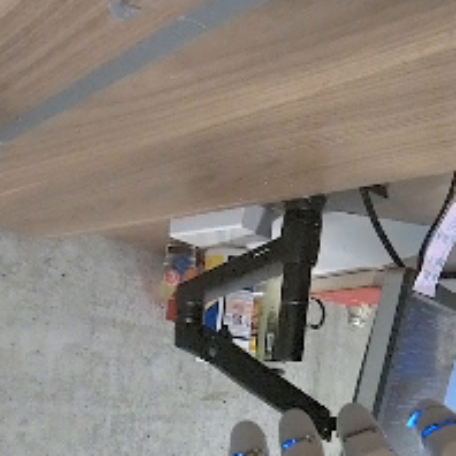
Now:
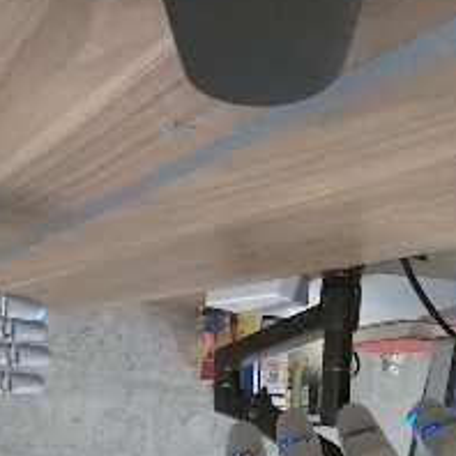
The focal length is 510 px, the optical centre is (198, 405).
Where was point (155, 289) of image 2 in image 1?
[117, 215]
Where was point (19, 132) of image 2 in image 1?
out of view
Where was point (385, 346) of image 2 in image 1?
[349, 296]
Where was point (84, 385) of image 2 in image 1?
[45, 317]
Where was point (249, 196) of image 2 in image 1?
[205, 101]
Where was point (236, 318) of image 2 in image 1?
[202, 257]
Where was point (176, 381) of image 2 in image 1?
[141, 320]
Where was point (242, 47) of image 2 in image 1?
out of view
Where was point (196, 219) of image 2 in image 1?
[153, 128]
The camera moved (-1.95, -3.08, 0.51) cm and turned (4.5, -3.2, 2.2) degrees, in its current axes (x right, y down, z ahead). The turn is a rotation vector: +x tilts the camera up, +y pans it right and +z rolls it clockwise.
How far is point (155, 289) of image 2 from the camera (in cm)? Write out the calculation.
Same point in image 1: (117, 215)
Lens distortion: small, but non-square pixels can throw off triangulation
Depth: about 69.9 cm
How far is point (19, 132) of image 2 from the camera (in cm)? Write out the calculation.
Same point in image 1: out of view, so can't triangulate
Depth: about 30.9 cm
